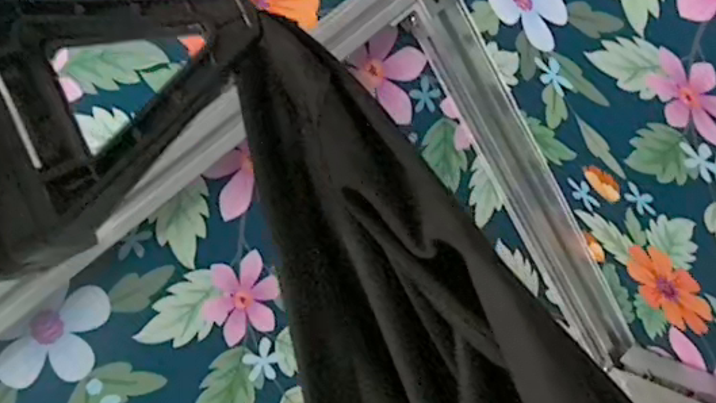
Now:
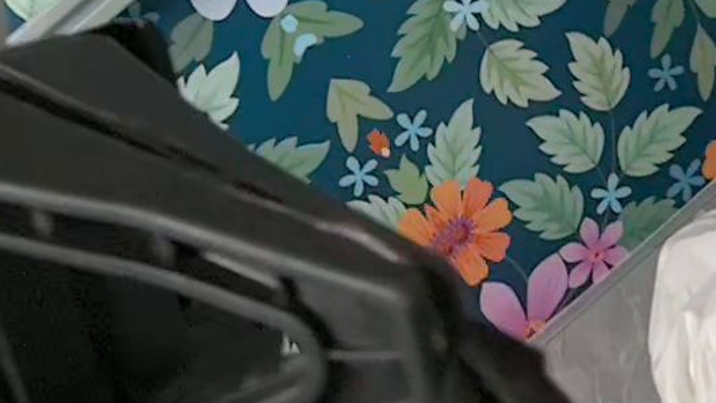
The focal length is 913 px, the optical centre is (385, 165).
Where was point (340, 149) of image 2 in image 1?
out of view
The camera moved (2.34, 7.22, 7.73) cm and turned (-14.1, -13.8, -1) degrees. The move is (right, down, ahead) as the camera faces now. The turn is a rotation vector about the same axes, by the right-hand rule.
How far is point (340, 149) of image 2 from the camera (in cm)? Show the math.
Match in image 1: out of view, so can't triangulate
Depth ~ 69.3 cm
